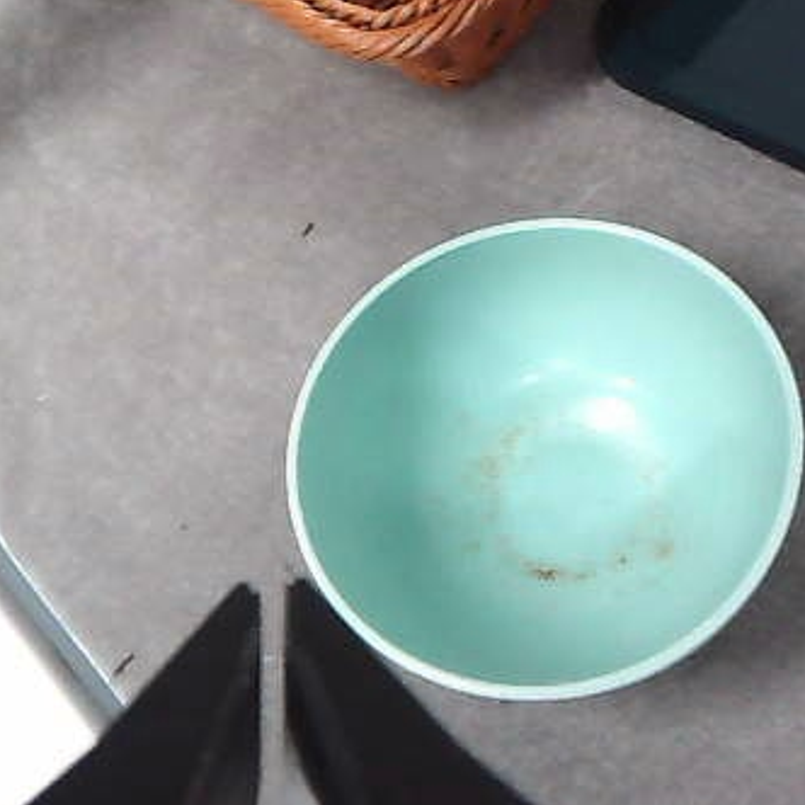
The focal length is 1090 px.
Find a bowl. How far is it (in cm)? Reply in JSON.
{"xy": [546, 454], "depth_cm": 31.0}
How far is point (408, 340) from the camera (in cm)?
30.1
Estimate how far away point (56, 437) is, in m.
0.384
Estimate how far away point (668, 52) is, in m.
0.346
